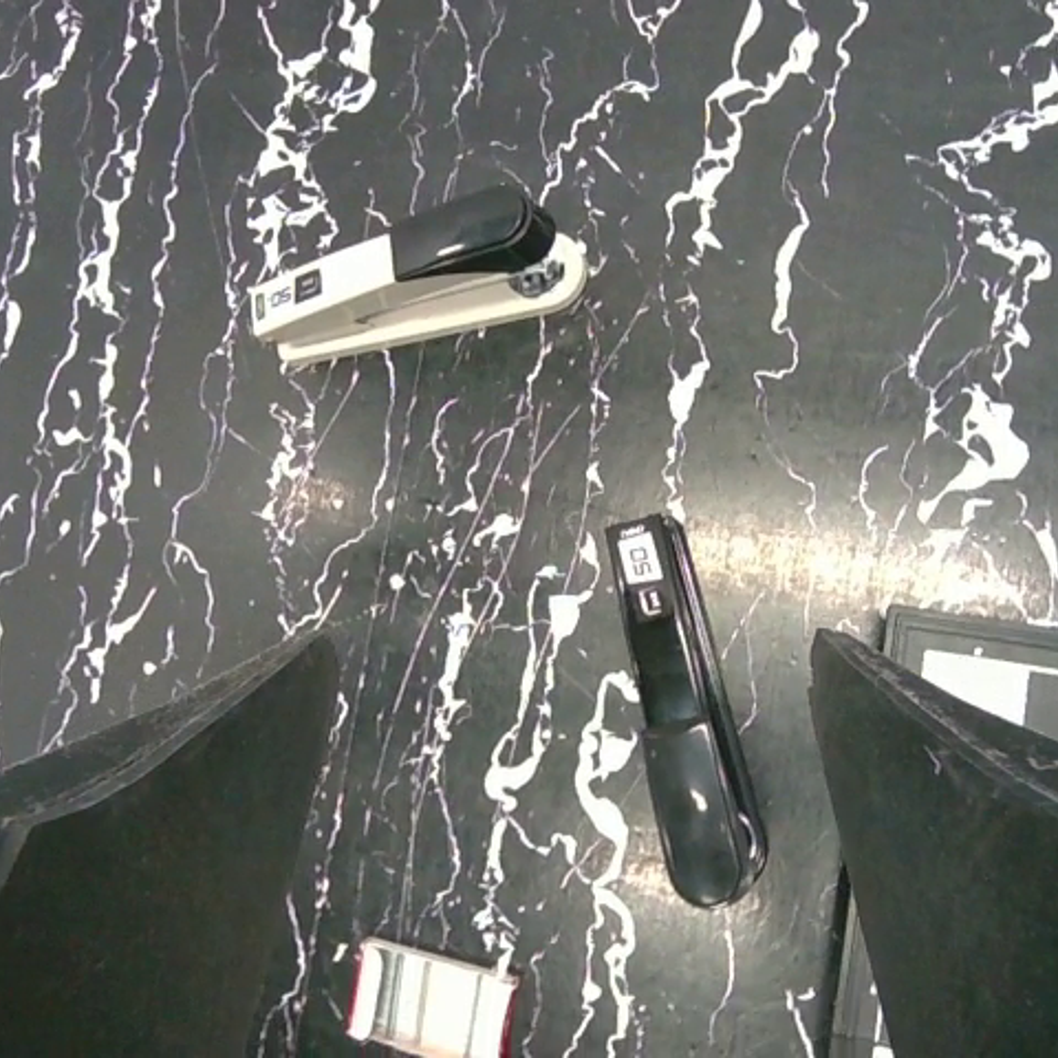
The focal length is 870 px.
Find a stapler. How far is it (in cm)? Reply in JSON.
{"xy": [472, 263], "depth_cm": 35.0}
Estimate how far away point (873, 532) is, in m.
0.352
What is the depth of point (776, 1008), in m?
0.339
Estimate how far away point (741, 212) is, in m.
0.380
